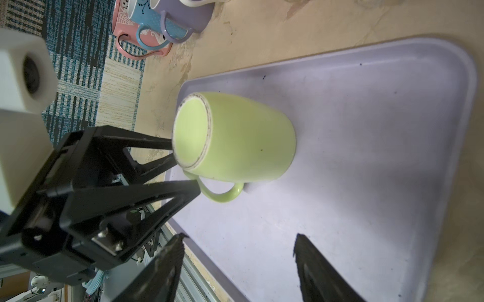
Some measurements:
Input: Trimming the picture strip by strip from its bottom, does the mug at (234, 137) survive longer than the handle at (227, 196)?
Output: yes
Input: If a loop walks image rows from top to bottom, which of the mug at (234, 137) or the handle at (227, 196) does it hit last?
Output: the handle
